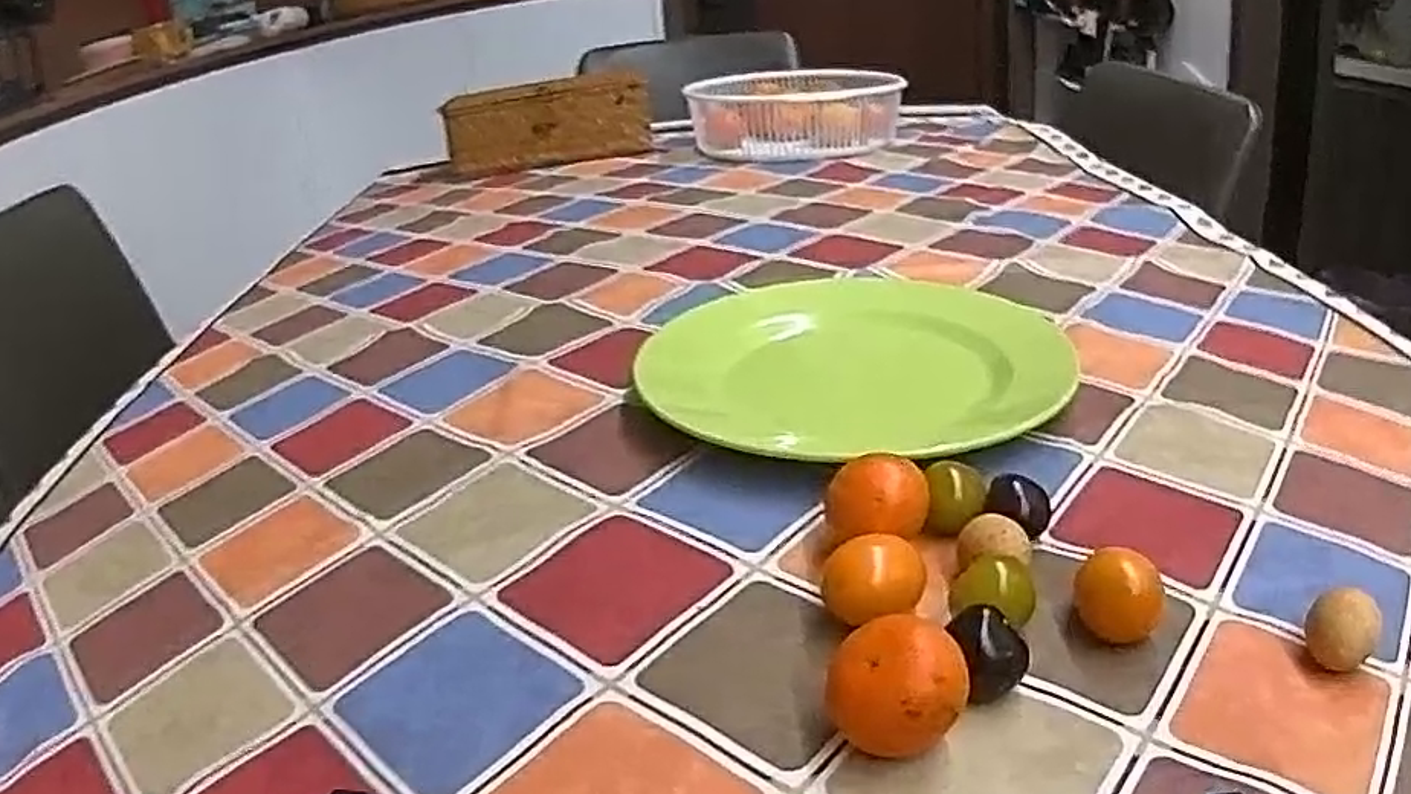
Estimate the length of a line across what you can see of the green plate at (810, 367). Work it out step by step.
Physical span ≈ 21.7 cm
Opposite edges: (634, 377), (1075, 360)
Span in pixels = sqrt((1075 - 634)^2 + (377 - 360)^2) = 441 px
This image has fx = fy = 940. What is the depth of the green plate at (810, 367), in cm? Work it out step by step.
Distance from the camera = focal length * physical span / span in pixels = 940 * 21.7 / 441 = 46.3 cm
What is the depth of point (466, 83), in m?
1.873
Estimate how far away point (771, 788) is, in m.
0.258
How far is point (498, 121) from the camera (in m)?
1.007
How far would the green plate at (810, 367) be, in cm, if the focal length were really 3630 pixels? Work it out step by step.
Distance from the camera = focal length * physical span / span in pixels = 3630 * 21.7 / 441 = 178.6 cm
